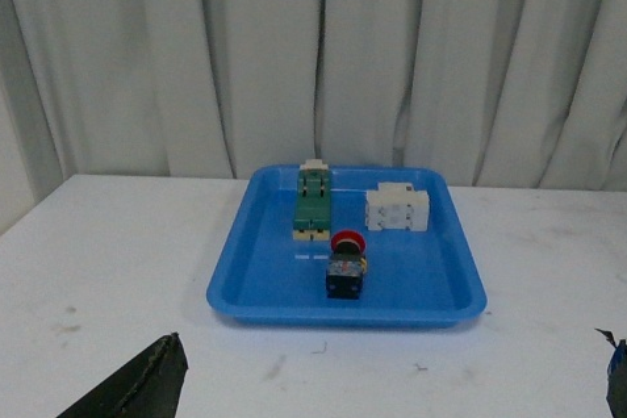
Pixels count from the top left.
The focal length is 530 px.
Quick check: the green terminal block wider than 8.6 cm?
No
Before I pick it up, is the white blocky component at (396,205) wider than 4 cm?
Yes
